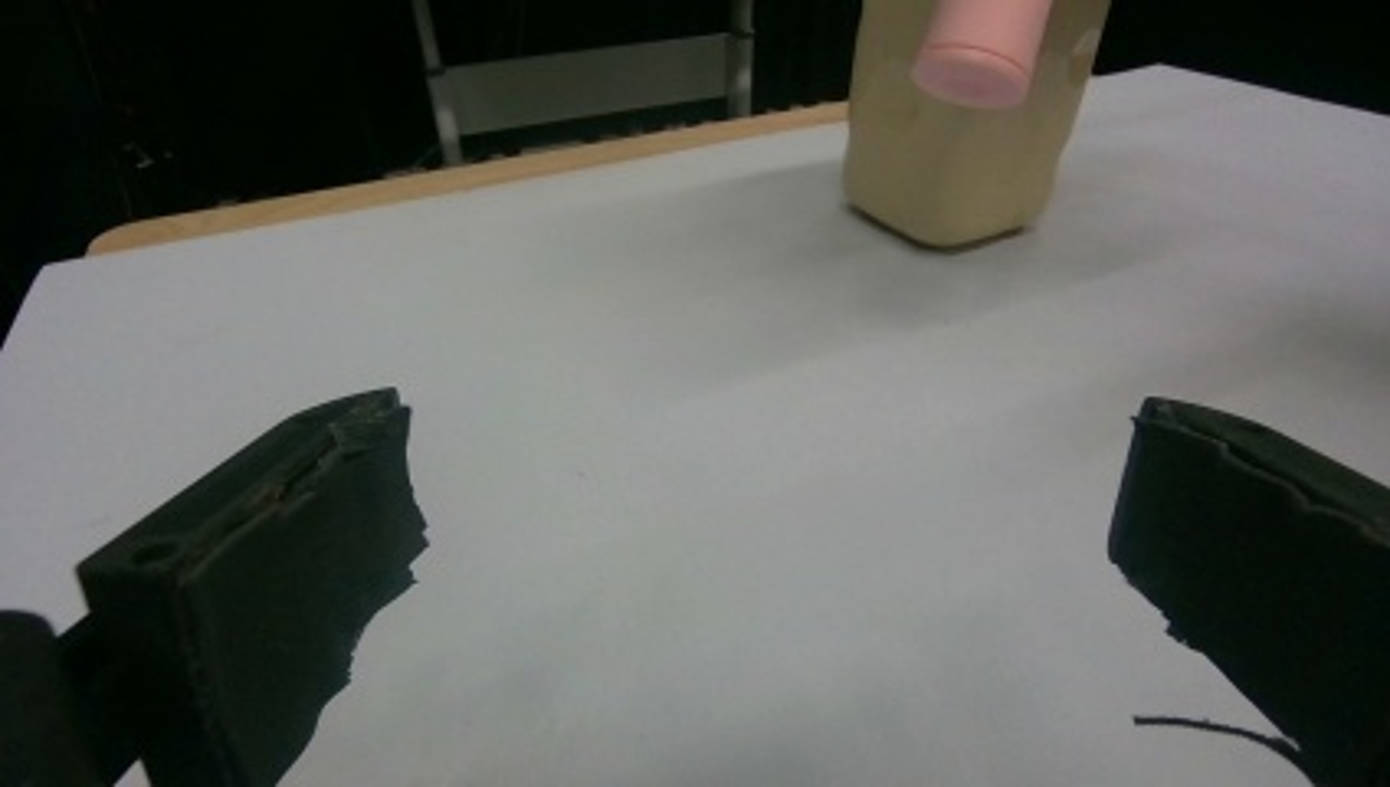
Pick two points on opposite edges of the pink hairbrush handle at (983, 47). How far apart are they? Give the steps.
Actual size ≈ 2.9 cm
Endpoints: (930, 32), (1034, 61)
Apparent size = √((1034 - 930)² + (61 - 32)²) = 108 px
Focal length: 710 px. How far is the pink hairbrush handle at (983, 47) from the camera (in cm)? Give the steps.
Depth = focal length · actual size / apparent size = 710 · 2.9 / 108 = 19.1 cm
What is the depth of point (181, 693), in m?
0.06
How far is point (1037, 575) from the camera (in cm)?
19.1
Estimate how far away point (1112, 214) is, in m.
0.37
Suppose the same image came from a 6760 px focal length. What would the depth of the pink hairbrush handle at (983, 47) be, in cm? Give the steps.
Depth = focal length · actual size / apparent size = 6760 · 2.9 / 108 = 181.5 cm
